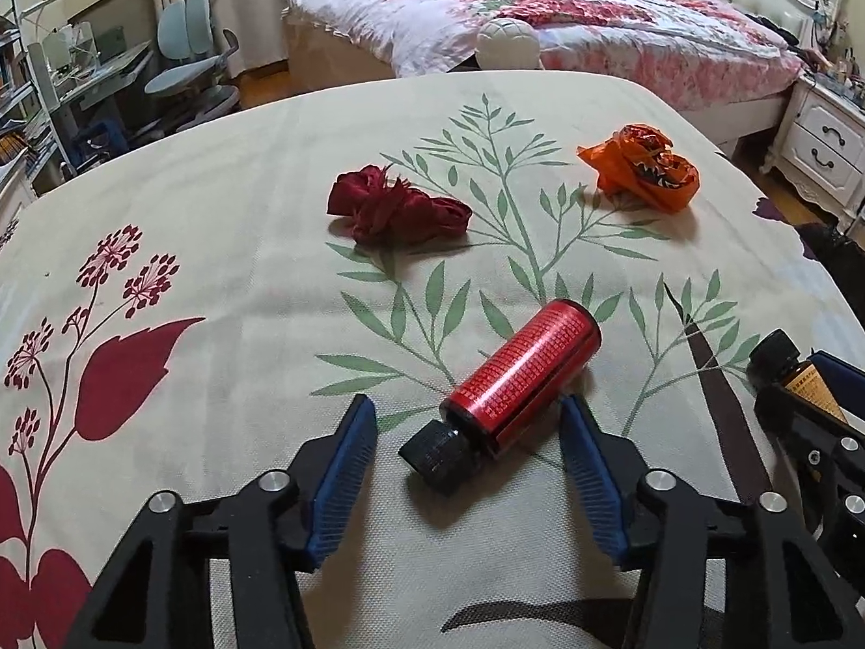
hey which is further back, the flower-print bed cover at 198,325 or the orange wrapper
the orange wrapper

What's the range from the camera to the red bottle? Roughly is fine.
4 inches

